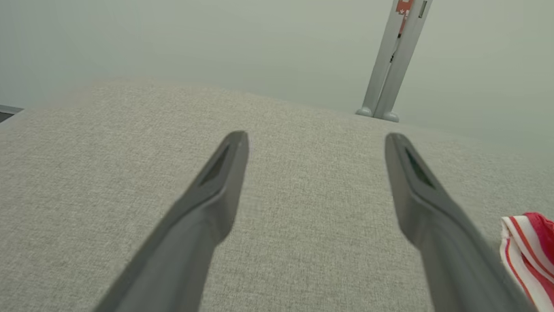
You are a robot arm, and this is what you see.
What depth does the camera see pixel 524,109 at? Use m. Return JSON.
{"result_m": 0.725}
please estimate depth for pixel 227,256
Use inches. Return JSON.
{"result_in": 9.2}
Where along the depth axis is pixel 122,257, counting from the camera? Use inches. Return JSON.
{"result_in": 9.0}
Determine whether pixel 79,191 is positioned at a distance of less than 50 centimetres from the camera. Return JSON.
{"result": true}
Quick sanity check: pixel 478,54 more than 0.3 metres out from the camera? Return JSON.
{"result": true}
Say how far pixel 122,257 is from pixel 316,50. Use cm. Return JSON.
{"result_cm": 59.6}
